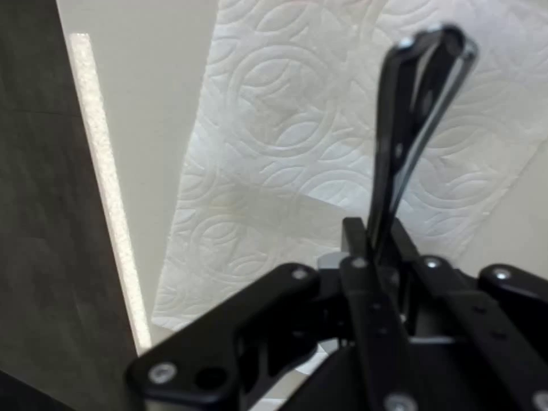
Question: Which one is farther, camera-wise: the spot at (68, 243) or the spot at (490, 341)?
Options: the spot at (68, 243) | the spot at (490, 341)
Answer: the spot at (68, 243)

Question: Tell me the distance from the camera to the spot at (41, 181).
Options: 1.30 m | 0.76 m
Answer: 1.30 m

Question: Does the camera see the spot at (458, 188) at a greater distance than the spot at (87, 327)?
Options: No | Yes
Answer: No

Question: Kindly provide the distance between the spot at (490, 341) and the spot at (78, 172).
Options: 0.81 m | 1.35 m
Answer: 1.35 m

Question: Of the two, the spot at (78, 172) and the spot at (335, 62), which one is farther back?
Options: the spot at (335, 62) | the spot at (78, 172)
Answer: the spot at (78, 172)

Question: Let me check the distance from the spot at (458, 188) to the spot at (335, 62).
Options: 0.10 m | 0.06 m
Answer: 0.10 m

